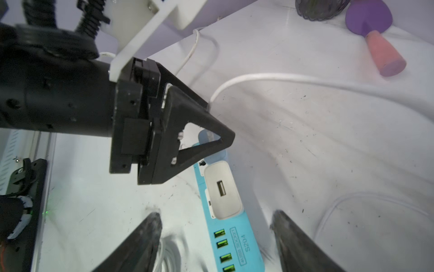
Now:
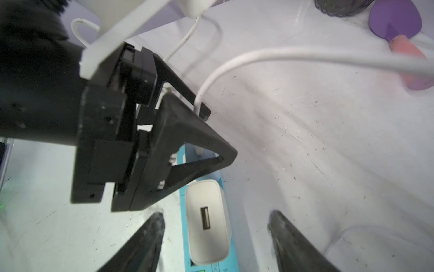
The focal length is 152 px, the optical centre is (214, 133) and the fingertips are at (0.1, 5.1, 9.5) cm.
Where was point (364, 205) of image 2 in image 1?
[351, 178]
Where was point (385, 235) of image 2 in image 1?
[371, 199]
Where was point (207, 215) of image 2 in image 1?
[222, 186]
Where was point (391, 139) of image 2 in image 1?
[371, 120]
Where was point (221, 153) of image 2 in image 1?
[221, 134]
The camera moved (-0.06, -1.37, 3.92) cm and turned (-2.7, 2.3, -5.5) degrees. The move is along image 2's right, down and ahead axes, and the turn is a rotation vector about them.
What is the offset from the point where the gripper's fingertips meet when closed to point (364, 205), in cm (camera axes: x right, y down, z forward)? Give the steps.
Same point in image 1: (351, 178)
Lens distortion: small
Without the rotation = (351, 178) rotated by (2.7, -2.3, 5.5) degrees = (334, 181)
Disparity in x = 334 - 364 = -30 px
Pixels from centre = 334 - 214 = 120 px
Depth = (focal length · move right - pixels from centre · move ahead) / disparity = (152 · (-0.06) - 120 · 3.92) / (-30) = (-9.12 - 470.4) / (-30) = -479.52 / (-30) = 16.0 cm
Right of the camera ≈ 15.8 cm
Down from the camera ≈ 7.1 cm
From the fingertips = (right, down, depth) - fingertips = (15.8, 7.1, 16.0) - (0.1, 5.1, 9.5) = (15.7, 2.0, 6.5) cm
Would closing now pinch that exact spot? no
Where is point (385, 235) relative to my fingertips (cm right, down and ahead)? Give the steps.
Same point in image 1: (371, 199)
Lens distortion: small
Without the rotation = (371, 199) rotated by (2.7, -2.3, 5.5) degrees = (350, 202)
Disparity in x = 350 - 385 = -35 px
Pixels from centre = 350 - 214 = 136 px
Depth = (focal length · move right - pixels from centre · move ahead) / disparity = (152 · (-0.06) - 136 · 3.92) / (-35) = (-9.12 - 533.12) / (-35) = -542.24 / (-35) = 15.5 cm
Right of the camera ≈ 17.5 cm
Down from the camera ≈ 9.6 cm
From the fingertips = (right, down, depth) - fingertips = (17.5, 9.6, 15.5) - (0.1, 5.1, 9.5) = (17.4, 4.5, 6.0) cm
Would closing now pinch that exact spot? no
